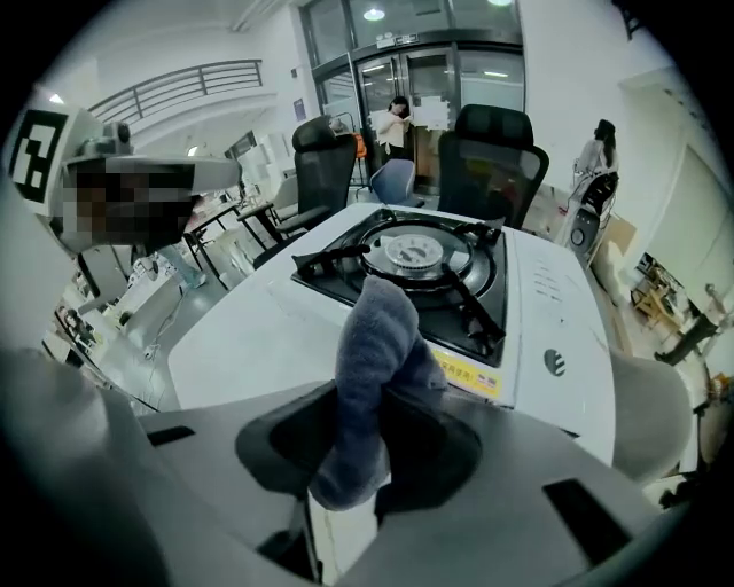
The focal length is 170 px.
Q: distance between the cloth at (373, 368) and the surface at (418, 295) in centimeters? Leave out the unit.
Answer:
8.7
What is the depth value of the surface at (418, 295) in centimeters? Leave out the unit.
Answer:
15.1
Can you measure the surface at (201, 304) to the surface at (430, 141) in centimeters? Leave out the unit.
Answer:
398.8
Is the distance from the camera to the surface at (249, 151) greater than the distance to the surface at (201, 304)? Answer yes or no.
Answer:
Yes
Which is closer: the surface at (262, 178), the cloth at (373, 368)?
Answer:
cloth at (373, 368)
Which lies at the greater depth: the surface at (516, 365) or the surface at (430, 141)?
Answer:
surface at (430, 141)
